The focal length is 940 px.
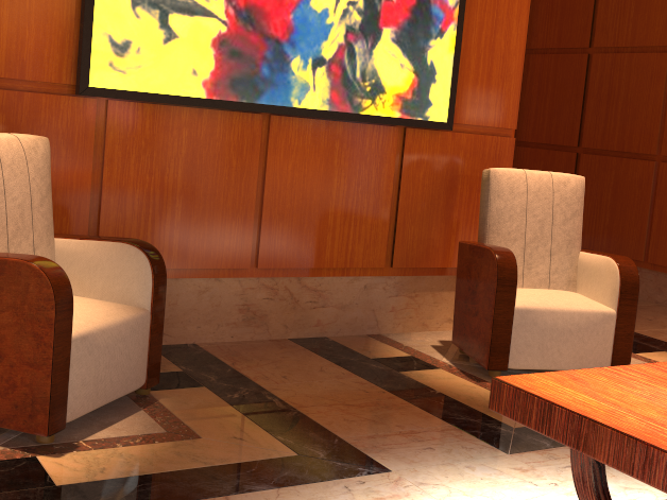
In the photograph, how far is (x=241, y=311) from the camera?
4.66m

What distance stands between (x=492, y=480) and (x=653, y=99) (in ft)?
15.0

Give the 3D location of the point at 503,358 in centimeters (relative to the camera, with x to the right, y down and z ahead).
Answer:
(79, 50, 437)

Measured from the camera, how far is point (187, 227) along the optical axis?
14.4ft

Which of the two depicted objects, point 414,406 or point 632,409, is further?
point 414,406

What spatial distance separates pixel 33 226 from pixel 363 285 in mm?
1980

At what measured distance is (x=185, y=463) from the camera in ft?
9.99

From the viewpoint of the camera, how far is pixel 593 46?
24.3 ft

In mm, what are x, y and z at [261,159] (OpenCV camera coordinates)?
(-347, -438, 4560)

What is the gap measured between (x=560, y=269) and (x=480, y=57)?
1246 mm

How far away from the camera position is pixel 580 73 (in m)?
7.51

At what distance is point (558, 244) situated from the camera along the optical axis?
4.79 m

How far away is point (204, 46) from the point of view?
423 cm

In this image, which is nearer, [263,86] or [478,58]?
[263,86]

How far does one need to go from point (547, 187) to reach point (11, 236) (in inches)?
105

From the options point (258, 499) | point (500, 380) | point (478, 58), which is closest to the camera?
point (500, 380)

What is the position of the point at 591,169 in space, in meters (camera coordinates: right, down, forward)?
(2.05, -0.64, 7.41)

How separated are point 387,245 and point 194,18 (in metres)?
1.60

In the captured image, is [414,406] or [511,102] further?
[511,102]

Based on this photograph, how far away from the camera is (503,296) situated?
14.2 feet

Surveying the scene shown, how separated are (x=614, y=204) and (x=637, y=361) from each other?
245 cm

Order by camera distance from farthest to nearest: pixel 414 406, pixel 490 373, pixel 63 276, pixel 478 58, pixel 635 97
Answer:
pixel 635 97 → pixel 478 58 → pixel 490 373 → pixel 414 406 → pixel 63 276

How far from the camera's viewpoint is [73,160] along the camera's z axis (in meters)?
4.09
